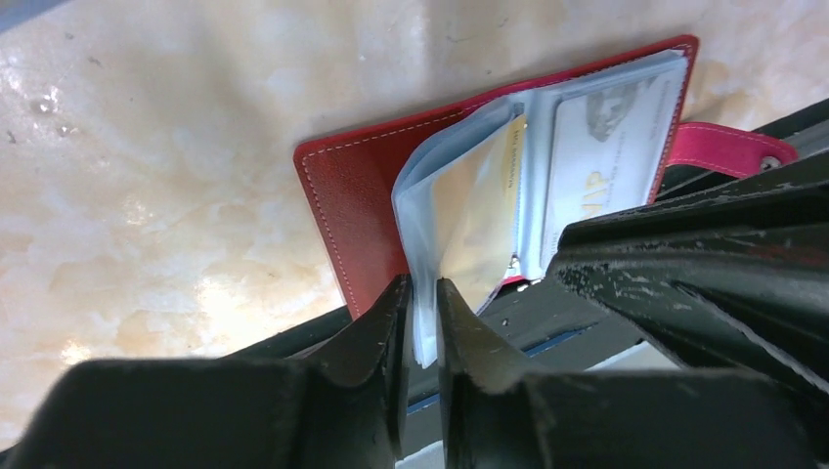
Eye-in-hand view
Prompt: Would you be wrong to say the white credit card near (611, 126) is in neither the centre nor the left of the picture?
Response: no

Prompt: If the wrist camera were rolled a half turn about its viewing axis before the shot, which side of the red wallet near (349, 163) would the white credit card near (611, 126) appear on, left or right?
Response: left

